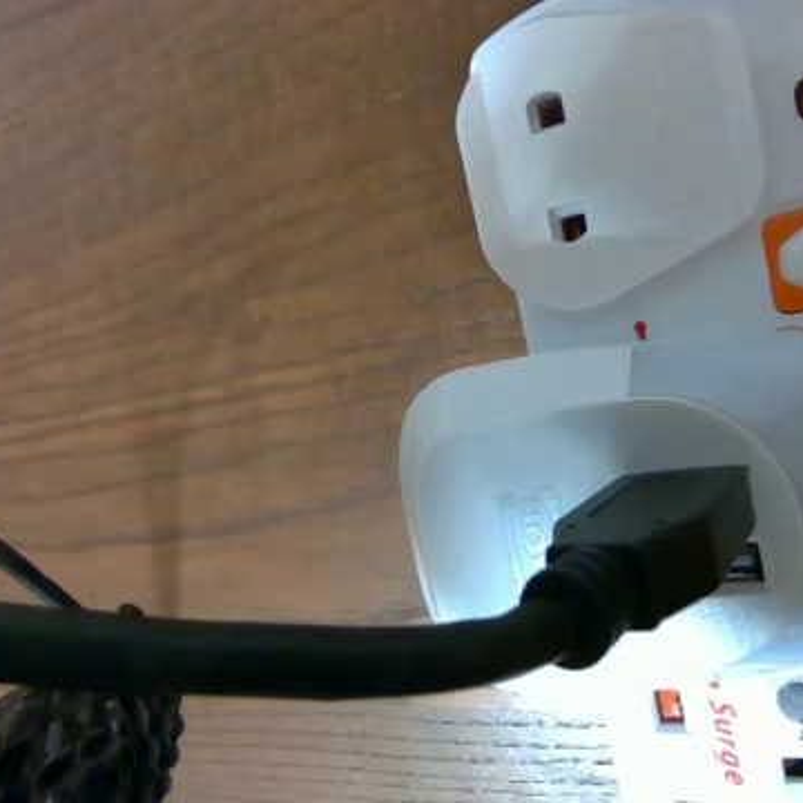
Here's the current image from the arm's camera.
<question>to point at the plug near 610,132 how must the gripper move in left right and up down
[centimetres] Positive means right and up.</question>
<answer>1.7, 6.2</answer>
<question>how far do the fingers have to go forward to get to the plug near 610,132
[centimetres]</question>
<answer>5.3</answer>
